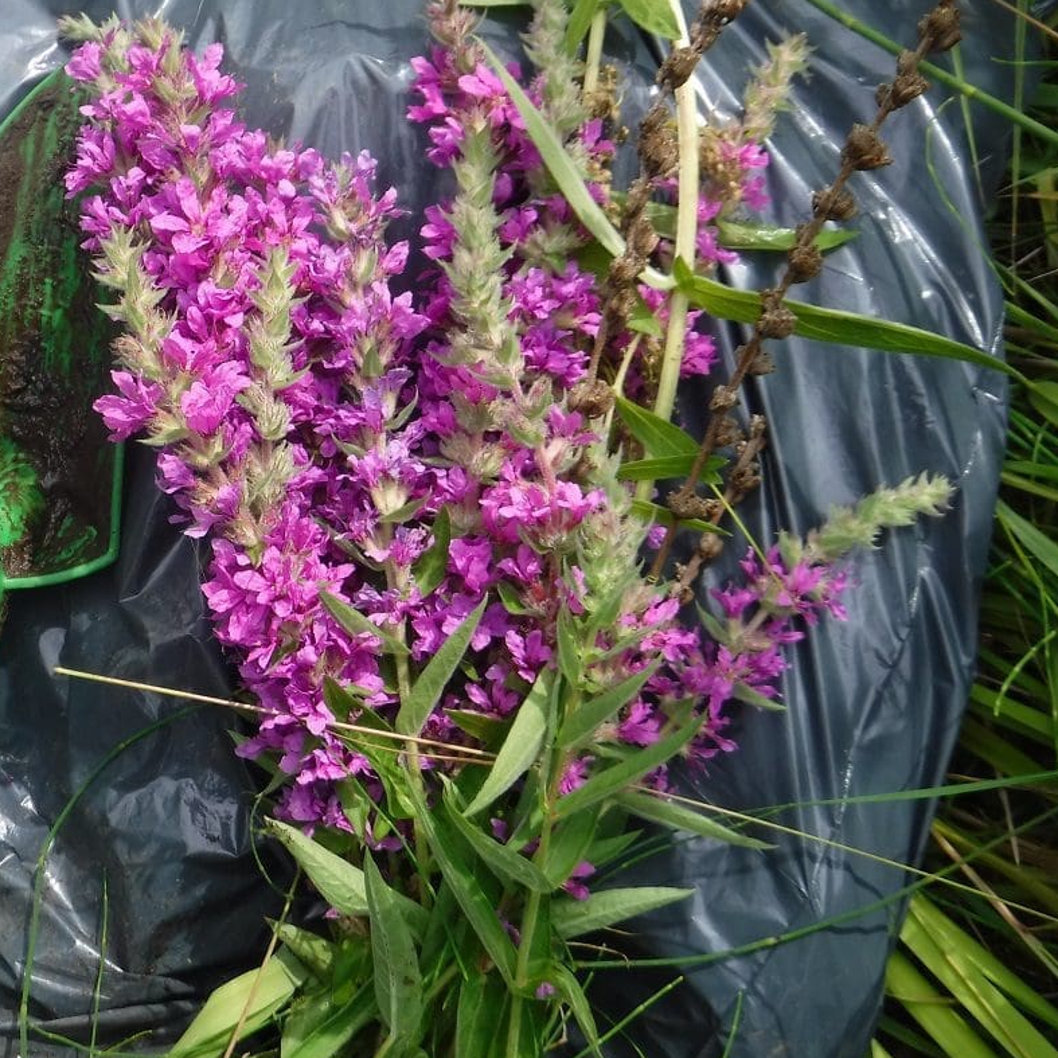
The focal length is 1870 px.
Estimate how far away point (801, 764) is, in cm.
62.1
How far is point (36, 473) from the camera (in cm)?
67.5
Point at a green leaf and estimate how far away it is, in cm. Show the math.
Location: (831, 323)
Opposite edges: (675, 278), (1012, 371)
Size in pixels = sqrt((1012 - 675)^2 + (371 - 278)^2) = 350 px
Actual size ≈ 10.2 cm
Distance from the camera = focal length * actual size / size in pixels = 1870 * 10.2 / 350 = 54.5 cm
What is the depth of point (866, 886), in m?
0.622
